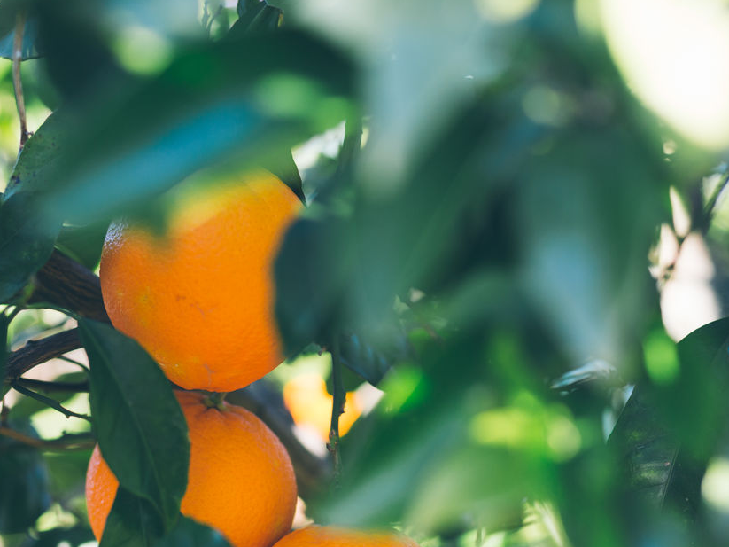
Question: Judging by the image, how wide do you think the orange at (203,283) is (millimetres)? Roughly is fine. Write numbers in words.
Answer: Seventy-nine millimetres

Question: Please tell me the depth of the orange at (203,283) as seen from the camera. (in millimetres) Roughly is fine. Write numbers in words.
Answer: Three hundred ninety-two millimetres

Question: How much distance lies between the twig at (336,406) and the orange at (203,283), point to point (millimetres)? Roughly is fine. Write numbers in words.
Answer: Seventy-three millimetres

